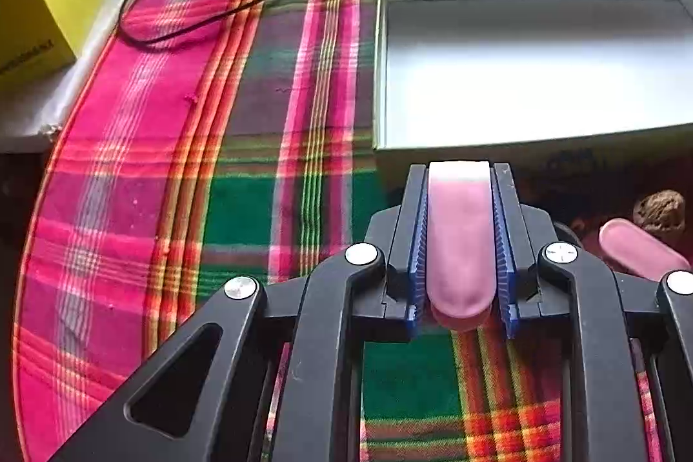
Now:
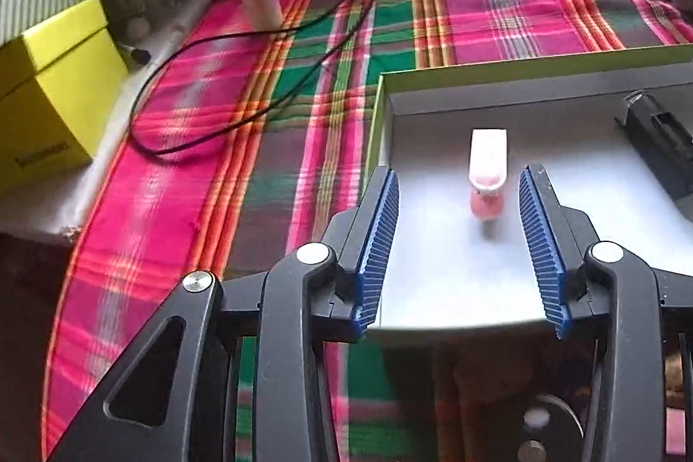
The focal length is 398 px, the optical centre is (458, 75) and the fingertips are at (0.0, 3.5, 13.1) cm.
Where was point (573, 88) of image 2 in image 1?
out of view
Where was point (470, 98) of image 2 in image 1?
out of view
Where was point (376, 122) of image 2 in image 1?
[380, 0]
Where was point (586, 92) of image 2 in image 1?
out of view
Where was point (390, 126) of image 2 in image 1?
[386, 8]
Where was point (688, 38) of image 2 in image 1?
out of view
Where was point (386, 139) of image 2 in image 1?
[385, 14]
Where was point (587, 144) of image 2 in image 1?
[559, 34]
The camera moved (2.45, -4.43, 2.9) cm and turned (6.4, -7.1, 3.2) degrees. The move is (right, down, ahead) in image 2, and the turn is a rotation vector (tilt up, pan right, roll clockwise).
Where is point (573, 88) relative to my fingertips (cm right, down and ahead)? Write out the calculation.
In image 1: out of view, so can't triangulate
Depth ≈ 24.2 cm
Right of the camera ≈ 7.2 cm
Down from the camera ≈ 0.8 cm
Offset = (right, down, depth) − fingertips = (7.2, 0.8, 24.2) − (0.0, 3.5, 13.1) = (7.2, -2.7, 11.1) cm
If I closed now, would that point be between the fingertips? no
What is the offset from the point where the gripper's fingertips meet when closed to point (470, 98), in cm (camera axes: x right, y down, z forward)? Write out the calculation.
In image 1: out of view, so can't triangulate
Depth ≈ 24.2 cm
Right of the camera = (x − centre x) × depth ÷ focal length = (470 − 458) × 24.2 ÷ 398 = 0.7 cm
Down from the camera = (y − centre y) × depth ÷ focal length = (98 − 75) × 24.2 ÷ 398 = 1.4 cm
Offset = (right, down, depth) − fingertips = (0.7, 1.4, 24.2) − (0.0, 3.5, 13.1) = (0.7, -2.1, 11.1) cm
If I closed now, would that point be between the fingertips? no
